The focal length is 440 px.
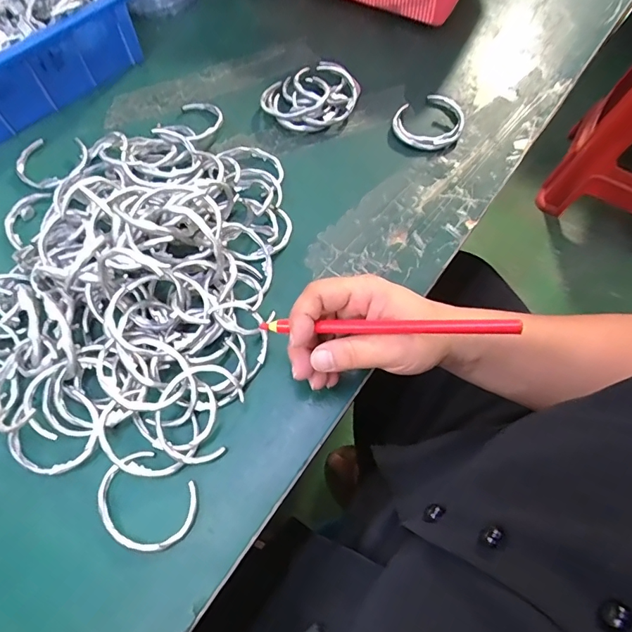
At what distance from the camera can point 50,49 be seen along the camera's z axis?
1.305ft

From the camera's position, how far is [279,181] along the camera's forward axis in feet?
1.304

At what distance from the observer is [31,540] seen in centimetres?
29.4

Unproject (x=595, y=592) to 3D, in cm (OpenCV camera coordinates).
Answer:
(10.3, 10.2, 16.4)

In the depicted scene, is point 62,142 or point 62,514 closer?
point 62,514

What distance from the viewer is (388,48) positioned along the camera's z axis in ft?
1.586

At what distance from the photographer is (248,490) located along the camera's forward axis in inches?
11.98

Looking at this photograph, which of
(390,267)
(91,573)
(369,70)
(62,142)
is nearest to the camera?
(91,573)

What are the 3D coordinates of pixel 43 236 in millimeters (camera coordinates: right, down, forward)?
(-213, -62, 344)

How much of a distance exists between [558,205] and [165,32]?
1273mm

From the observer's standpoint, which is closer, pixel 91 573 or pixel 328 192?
pixel 91 573

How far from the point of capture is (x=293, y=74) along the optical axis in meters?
0.445

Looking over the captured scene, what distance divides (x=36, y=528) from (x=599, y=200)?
1407 mm

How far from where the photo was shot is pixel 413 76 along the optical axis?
18.04 inches

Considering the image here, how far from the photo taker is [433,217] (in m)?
0.393

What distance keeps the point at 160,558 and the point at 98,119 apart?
0.400 meters

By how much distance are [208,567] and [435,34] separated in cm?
54.7

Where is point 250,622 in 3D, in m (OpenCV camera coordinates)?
(-0.062, 0.288, 0.416)

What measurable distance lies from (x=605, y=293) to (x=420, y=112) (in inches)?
39.91

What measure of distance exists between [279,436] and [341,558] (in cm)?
10.8

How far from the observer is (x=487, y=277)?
22.27 inches

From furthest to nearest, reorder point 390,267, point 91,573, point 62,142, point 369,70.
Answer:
point 369,70, point 62,142, point 390,267, point 91,573
